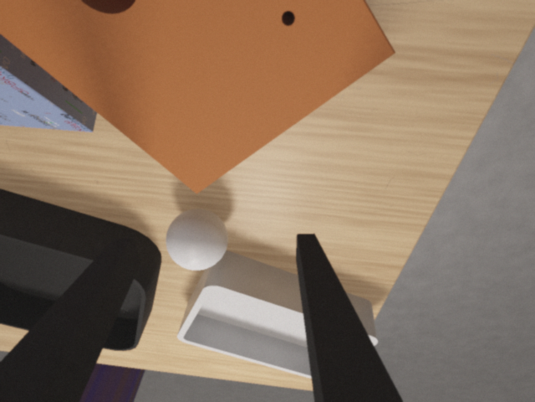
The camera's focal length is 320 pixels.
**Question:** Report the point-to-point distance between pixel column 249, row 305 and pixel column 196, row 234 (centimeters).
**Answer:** 13.2 cm.

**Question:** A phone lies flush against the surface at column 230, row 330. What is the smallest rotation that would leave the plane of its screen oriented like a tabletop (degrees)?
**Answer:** 90°.

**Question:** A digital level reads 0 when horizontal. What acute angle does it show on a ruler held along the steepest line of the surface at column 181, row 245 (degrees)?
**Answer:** 37°.

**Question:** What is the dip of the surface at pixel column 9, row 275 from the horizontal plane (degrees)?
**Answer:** 0°.

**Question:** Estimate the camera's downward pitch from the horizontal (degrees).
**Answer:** 48°.

